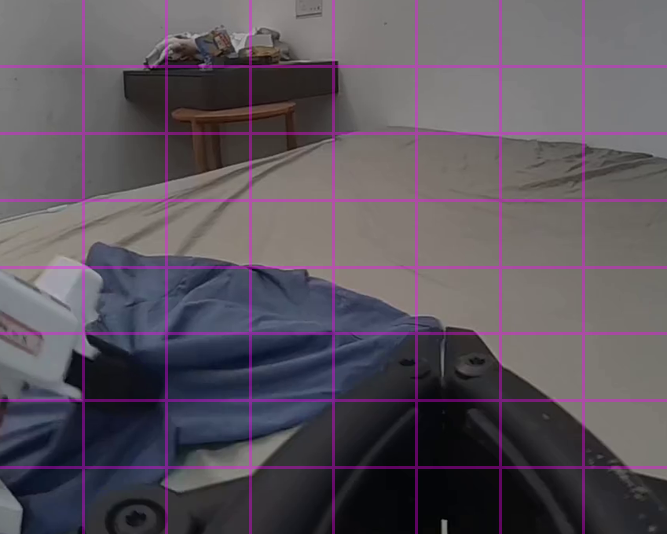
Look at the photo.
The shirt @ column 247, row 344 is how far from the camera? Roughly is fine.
~42 cm
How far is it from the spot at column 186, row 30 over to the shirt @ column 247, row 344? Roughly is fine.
~224 cm
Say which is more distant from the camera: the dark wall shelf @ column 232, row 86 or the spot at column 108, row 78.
the spot at column 108, row 78
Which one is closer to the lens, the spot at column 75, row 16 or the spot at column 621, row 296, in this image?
the spot at column 621, row 296
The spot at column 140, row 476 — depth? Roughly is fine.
~34 cm
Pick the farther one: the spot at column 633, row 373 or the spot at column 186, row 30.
the spot at column 186, row 30
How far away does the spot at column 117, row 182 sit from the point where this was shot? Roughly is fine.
~216 cm
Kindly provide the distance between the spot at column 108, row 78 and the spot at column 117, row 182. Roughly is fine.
~52 cm
